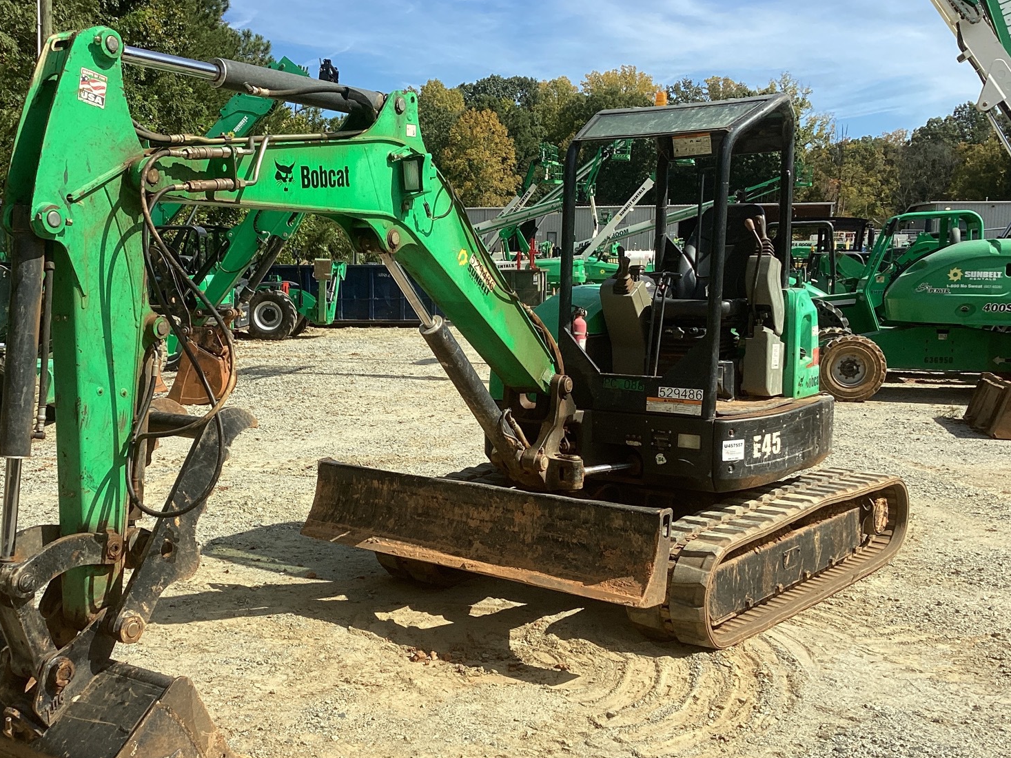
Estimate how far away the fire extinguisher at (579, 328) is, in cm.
643.8
